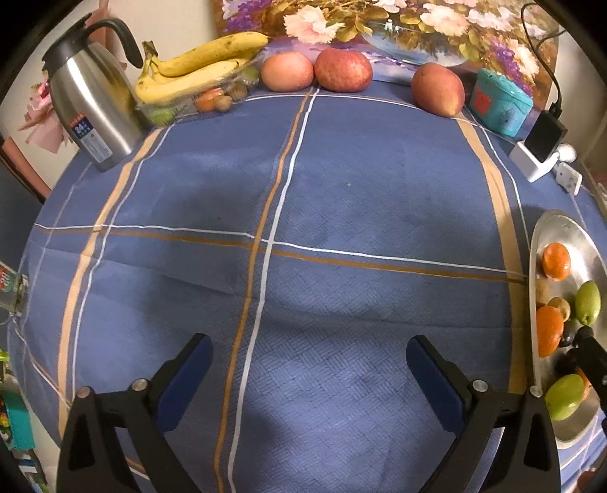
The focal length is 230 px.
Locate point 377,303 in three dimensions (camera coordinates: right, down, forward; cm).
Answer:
(4.5, 2.4, 14.3)

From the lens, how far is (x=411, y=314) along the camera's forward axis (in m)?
0.138

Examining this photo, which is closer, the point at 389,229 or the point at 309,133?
the point at 389,229

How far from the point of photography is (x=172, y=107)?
0.234m

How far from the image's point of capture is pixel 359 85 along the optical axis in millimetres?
233

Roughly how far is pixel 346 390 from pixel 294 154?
19.8 centimetres

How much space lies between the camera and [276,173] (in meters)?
0.191

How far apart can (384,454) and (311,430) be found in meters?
0.051

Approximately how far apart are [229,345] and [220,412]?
0.047 metres

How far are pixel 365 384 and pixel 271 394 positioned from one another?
0.058 metres

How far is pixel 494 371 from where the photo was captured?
0.115m

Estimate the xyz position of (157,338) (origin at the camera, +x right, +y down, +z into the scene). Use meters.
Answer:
(-0.112, 0.054, 0.142)

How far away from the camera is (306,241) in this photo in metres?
0.164

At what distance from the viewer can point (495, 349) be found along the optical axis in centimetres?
12.1

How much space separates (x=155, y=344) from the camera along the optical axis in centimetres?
14.1

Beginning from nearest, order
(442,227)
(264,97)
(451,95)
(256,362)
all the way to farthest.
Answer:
(256,362) < (442,227) < (451,95) < (264,97)

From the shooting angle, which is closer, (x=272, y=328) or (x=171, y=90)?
(x=272, y=328)
